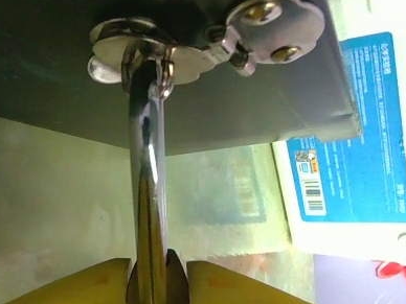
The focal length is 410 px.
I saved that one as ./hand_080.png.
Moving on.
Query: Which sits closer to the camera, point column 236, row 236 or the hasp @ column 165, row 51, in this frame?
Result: The hasp @ column 165, row 51.
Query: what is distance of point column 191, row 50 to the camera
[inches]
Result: 2.8 in.
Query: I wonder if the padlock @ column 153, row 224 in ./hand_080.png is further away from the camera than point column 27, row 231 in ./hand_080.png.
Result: No.
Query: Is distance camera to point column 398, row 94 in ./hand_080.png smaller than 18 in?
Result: Yes.
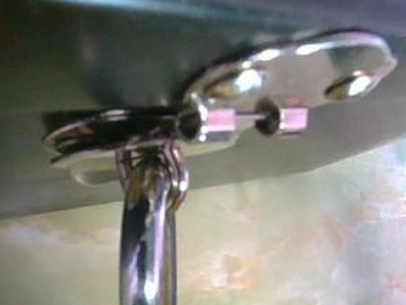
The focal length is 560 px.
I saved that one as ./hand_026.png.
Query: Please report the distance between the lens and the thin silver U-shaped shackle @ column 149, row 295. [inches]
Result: 2.4 in.
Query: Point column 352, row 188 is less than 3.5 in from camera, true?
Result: No.
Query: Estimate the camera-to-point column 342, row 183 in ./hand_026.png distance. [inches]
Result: 7.9 in.
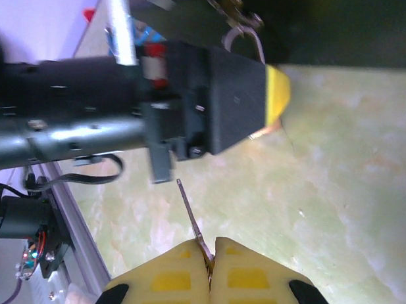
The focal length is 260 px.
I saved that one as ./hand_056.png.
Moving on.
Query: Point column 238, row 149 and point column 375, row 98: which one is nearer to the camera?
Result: Point column 375, row 98.
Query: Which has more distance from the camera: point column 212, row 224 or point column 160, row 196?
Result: Point column 160, row 196.
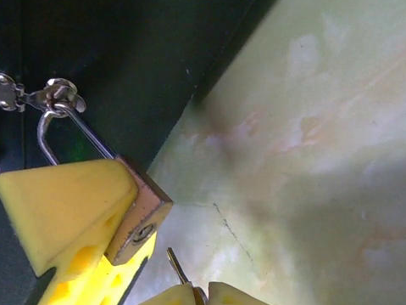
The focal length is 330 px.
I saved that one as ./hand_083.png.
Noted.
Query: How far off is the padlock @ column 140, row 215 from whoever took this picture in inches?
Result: 4.2 in.
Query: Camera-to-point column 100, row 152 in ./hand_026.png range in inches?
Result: 2.7 in.
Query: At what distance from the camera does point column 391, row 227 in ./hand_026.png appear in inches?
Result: 8.4 in.
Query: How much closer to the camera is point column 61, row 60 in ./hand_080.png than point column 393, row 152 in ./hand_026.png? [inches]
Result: 6.0 in.
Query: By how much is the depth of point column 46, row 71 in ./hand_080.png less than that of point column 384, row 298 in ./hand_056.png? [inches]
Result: 1.7 in.
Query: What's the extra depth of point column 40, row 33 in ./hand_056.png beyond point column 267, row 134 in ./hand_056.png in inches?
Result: 15.2 in.
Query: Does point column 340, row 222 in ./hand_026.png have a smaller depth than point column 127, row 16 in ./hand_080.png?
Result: No.
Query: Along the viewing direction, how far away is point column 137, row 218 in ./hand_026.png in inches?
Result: 2.5 in.
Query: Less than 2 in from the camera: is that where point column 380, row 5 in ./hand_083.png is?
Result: No.
